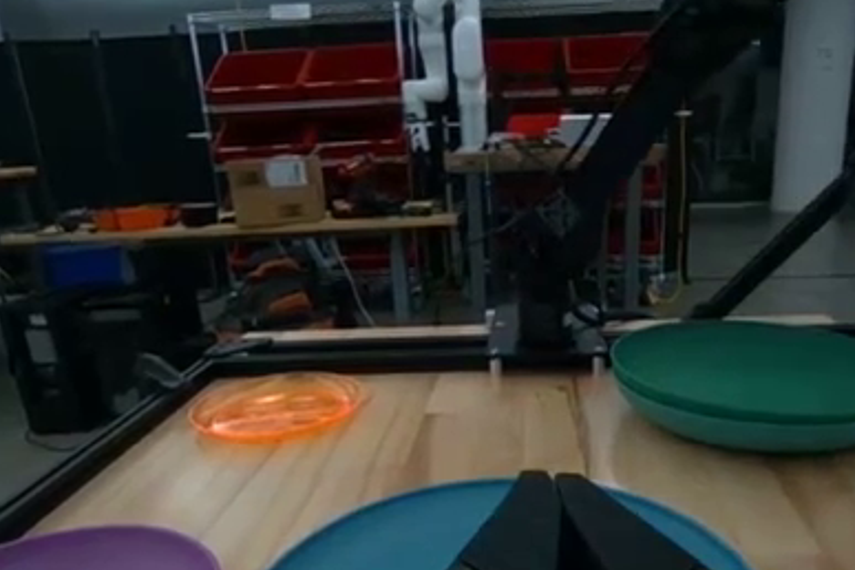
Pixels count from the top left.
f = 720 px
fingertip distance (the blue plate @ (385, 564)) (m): 0.321
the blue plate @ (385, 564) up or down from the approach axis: down
